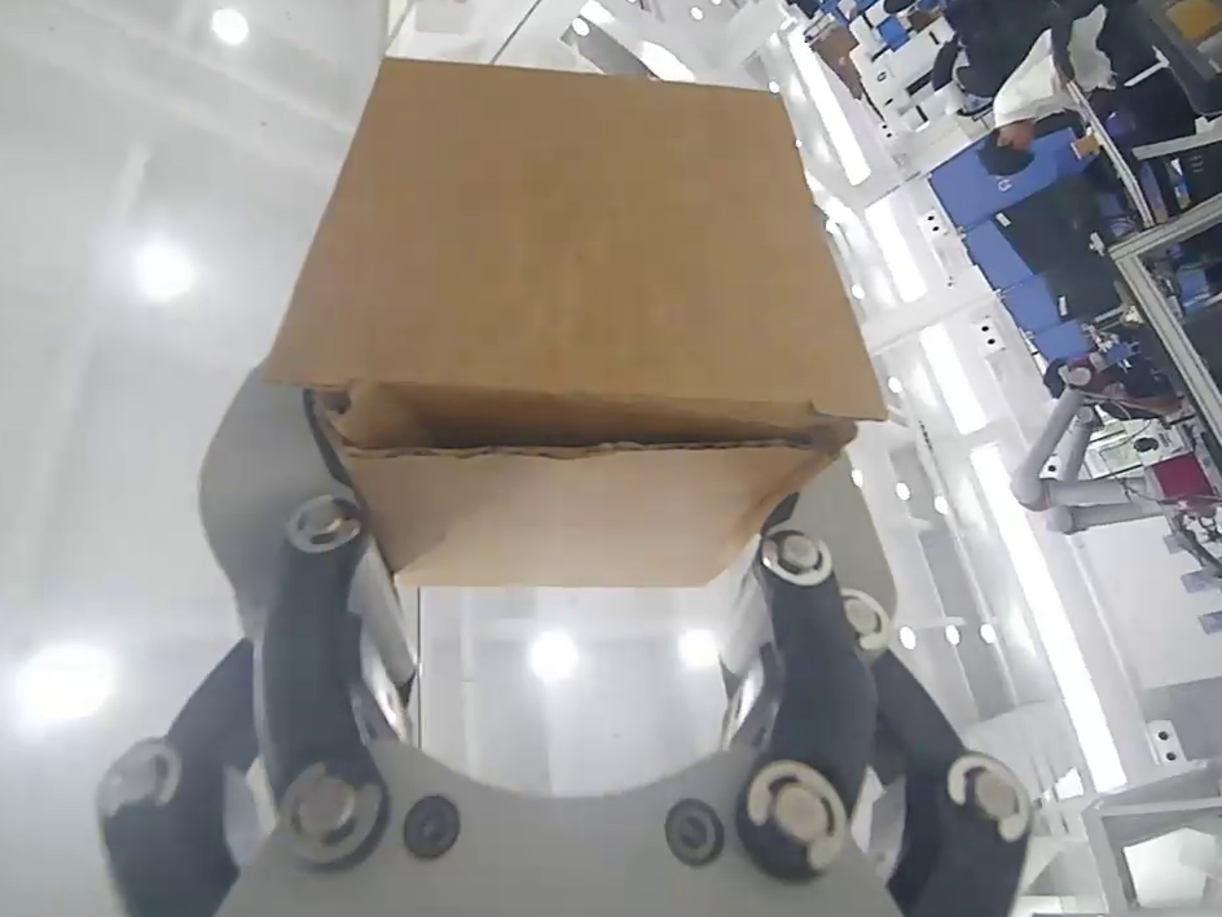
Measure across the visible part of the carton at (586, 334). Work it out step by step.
Real size ≈ 8.0 cm
Opposite edges: (285, 313), (867, 354)
Apparent size = sqrt((867 - 285)^2 + (354 - 313)^2) = 583 px
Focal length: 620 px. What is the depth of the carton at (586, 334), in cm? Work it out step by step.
Depth = focal length * real size / apparent size = 620 * 8.0 / 583 = 8.5 cm
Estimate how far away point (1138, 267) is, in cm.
237.2
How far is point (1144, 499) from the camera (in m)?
2.46
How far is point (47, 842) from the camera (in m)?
2.96
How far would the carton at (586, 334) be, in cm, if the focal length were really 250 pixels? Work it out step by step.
Depth = focal length * real size / apparent size = 250 * 8.0 / 583 = 3.4 cm
